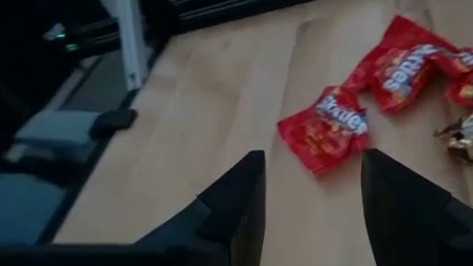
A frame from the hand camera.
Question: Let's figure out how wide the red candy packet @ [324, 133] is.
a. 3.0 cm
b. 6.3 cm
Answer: b.

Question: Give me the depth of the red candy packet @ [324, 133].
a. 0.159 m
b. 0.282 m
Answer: b.

